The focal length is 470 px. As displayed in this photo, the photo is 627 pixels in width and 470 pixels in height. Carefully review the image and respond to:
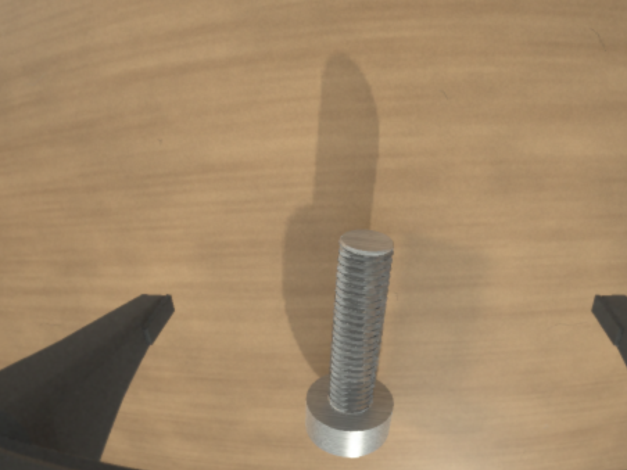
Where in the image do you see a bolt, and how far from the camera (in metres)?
(354, 352), 0.173 metres

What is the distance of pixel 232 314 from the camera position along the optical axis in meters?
0.210

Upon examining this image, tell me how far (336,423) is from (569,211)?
127 millimetres

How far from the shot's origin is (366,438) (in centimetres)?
18.1

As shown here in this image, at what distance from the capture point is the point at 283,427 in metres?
0.236

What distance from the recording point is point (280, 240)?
0.627 feet

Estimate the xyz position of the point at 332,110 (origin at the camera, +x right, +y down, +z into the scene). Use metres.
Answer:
(0.006, -0.045, 0.167)

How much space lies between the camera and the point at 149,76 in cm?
17.3

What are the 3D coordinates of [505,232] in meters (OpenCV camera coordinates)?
(0.075, -0.001, 0.174)

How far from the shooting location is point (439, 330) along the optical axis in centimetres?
19.6

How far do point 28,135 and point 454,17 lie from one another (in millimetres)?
190

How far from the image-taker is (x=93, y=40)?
0.557 feet

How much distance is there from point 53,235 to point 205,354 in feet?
0.315

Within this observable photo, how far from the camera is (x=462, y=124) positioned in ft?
0.526
